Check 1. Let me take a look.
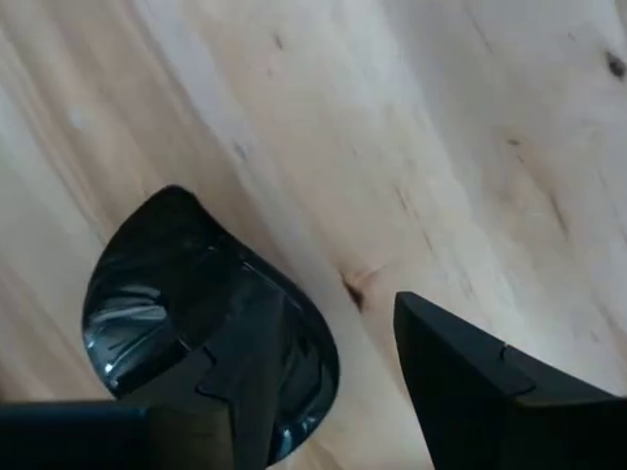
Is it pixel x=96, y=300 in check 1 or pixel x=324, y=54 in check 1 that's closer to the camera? pixel x=324, y=54 in check 1
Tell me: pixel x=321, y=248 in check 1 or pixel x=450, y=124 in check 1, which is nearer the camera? pixel x=450, y=124 in check 1
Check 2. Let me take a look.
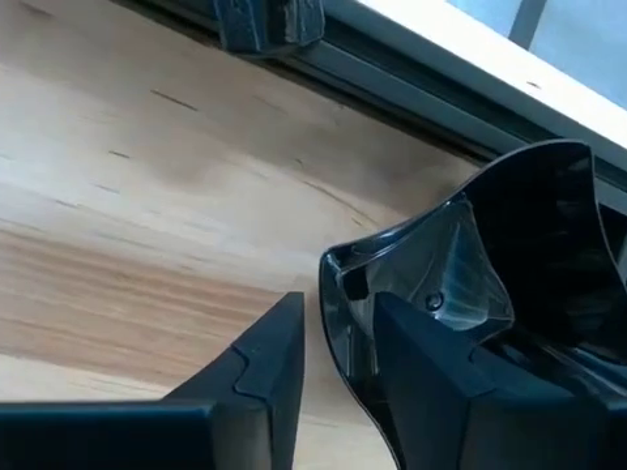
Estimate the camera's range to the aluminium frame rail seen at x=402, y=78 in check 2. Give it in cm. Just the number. 11.8
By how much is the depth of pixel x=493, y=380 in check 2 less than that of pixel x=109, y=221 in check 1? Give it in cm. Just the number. 9.2
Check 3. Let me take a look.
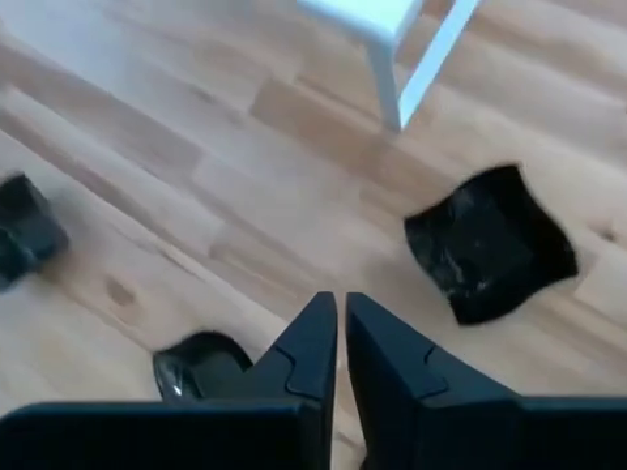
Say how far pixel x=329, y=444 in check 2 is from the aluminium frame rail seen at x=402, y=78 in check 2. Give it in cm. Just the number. 12.2
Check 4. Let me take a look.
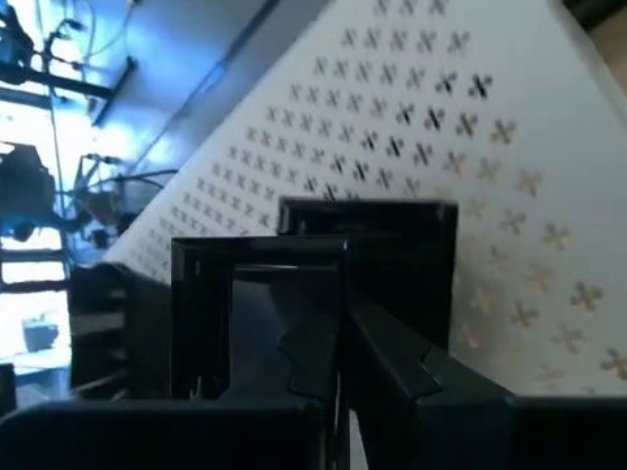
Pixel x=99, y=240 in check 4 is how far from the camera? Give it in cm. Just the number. 207.2
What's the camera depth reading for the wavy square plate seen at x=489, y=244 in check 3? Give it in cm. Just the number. 28.2
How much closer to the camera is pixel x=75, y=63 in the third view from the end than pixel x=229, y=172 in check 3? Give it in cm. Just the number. 25.4
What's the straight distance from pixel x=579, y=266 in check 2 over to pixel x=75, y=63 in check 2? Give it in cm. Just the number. 16.0
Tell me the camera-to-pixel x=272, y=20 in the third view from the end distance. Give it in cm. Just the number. 9.4
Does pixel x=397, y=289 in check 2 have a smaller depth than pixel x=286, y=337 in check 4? no
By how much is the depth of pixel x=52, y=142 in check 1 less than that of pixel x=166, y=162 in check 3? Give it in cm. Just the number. 22.7
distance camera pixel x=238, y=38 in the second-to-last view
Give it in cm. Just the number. 36.5
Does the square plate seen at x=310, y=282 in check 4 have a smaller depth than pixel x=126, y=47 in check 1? yes
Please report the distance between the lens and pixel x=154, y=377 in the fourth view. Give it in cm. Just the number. 21.0
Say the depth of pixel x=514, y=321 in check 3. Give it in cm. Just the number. 30.8
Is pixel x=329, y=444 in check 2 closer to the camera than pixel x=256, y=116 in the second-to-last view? yes
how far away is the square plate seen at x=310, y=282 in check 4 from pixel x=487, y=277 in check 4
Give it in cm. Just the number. 5.2
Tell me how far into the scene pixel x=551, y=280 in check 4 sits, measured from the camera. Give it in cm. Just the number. 10.8
